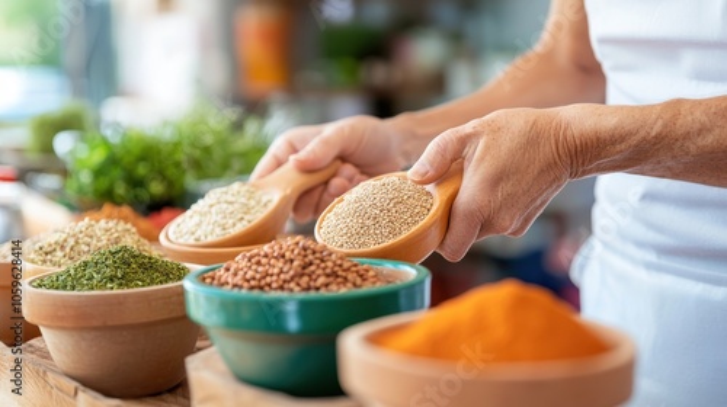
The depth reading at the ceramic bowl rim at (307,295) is 0.91m.
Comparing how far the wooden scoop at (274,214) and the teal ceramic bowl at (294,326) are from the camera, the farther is the wooden scoop.
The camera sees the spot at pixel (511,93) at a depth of 1.64m.
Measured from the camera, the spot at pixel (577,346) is 0.83m away.
